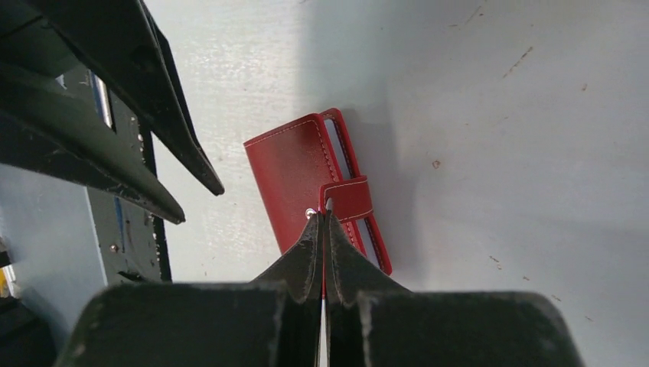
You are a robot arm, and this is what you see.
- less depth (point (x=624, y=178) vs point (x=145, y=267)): Point (x=624, y=178).
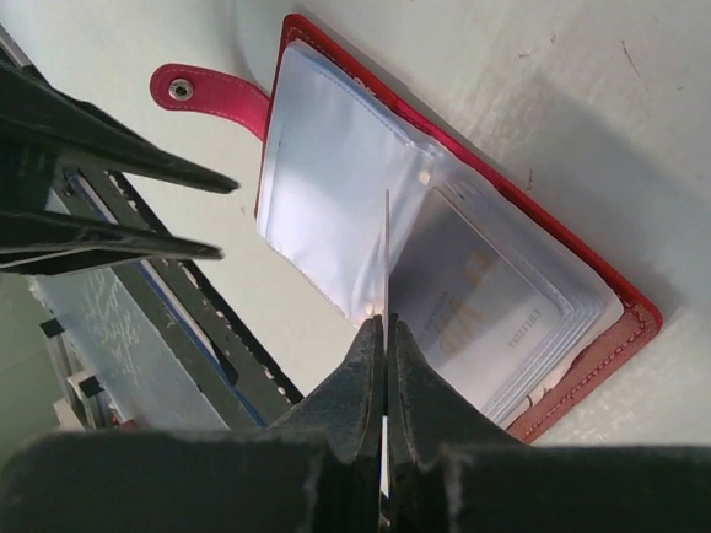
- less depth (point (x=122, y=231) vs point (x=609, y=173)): Point (x=609, y=173).
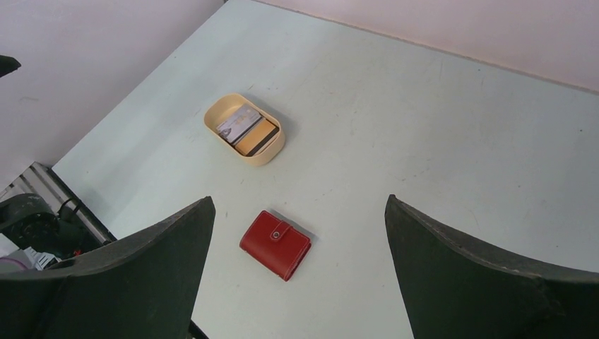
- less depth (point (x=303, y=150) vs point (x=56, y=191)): Point (x=303, y=150).
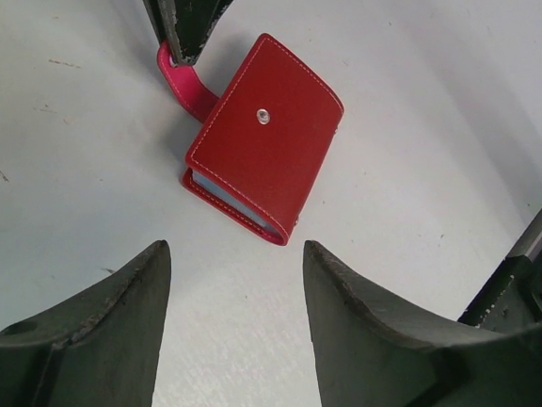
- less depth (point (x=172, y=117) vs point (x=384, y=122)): Point (x=172, y=117).
